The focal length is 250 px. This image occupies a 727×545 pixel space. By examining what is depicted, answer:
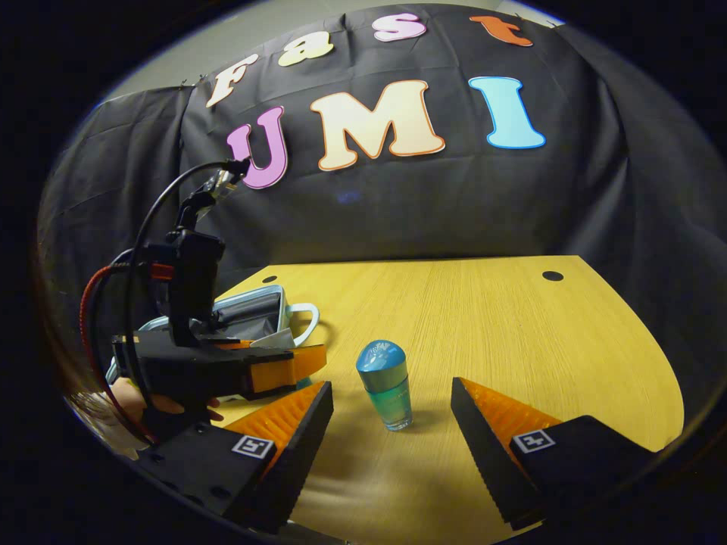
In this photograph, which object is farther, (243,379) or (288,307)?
(288,307)

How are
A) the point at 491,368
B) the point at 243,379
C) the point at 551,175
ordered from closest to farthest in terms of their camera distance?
the point at 243,379
the point at 491,368
the point at 551,175

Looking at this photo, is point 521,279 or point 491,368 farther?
point 521,279

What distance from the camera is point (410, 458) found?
175 millimetres

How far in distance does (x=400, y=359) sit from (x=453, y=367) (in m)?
0.169

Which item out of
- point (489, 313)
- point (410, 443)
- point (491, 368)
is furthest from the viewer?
point (489, 313)

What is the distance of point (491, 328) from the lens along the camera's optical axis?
0.346 meters

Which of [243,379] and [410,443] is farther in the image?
[410,443]

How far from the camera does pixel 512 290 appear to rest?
1.420 feet

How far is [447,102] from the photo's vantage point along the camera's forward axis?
46.6 centimetres

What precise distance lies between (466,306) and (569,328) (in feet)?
0.665

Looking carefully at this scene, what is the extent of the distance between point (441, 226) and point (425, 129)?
31.3cm

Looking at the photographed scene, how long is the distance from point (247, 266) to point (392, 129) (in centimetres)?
82.8

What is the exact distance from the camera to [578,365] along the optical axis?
20.3 centimetres

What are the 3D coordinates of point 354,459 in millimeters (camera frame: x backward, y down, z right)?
(-187, 227, -17)

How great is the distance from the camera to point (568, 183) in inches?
17.11

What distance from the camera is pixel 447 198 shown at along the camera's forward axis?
585 mm

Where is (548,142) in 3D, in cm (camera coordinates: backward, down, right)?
(-40.8, -40.4, 47.2)

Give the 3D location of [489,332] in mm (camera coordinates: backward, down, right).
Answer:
(-338, 108, 198)

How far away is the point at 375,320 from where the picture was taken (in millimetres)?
452

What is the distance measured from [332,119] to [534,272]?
0.726 m

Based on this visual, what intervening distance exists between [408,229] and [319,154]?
37.4 cm

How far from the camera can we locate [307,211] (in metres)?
0.751
